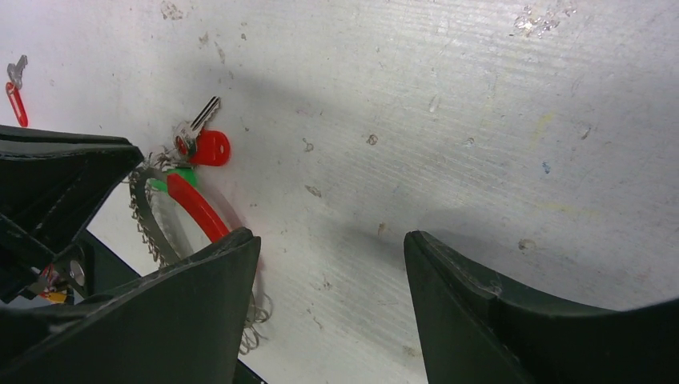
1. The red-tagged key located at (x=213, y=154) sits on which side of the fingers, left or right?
left
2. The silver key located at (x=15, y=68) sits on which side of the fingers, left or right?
left
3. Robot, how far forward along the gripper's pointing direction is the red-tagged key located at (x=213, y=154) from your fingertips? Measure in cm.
7.7 cm
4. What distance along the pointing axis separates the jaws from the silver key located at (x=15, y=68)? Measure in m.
0.248 m
